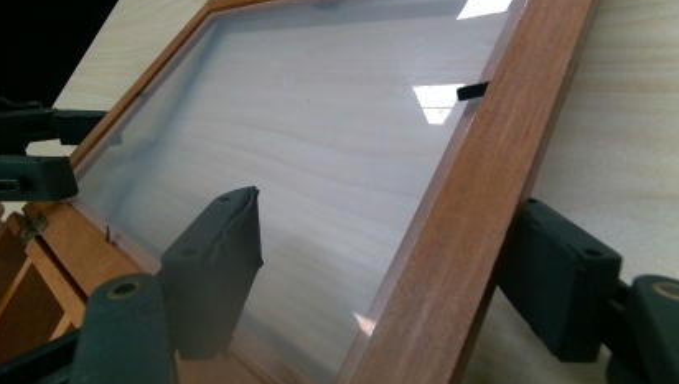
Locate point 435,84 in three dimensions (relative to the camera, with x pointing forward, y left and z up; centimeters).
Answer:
(14.8, -4.0, 4.5)

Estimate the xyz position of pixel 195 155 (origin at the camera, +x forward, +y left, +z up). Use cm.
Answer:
(22.4, 9.0, 2.3)

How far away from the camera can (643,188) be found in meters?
0.098

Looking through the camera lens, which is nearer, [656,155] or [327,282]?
[656,155]

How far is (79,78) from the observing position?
42.2 centimetres

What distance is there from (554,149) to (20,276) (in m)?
0.239

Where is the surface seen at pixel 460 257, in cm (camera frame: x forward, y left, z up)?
(7.5, -2.5, -1.4)

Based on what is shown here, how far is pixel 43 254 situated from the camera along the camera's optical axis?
16.6 centimetres

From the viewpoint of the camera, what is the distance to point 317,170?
0.543ft

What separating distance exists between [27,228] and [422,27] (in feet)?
0.752

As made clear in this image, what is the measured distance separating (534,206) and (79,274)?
6.14 inches

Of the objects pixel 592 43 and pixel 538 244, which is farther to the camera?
pixel 592 43

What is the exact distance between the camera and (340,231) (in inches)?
5.75

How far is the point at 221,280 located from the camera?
7.7 cm

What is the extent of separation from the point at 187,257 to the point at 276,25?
0.204 metres

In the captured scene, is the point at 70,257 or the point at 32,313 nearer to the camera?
the point at 70,257

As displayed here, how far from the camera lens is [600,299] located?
0.063m

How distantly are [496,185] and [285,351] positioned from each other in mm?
102

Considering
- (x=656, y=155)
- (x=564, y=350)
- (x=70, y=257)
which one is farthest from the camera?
(x=70, y=257)

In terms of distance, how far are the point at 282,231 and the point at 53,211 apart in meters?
0.130

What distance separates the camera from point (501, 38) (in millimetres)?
123

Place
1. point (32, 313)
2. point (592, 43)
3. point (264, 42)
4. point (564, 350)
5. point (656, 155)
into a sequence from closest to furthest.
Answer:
point (564, 350) → point (656, 155) → point (592, 43) → point (32, 313) → point (264, 42)

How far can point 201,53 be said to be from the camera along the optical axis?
0.272 m
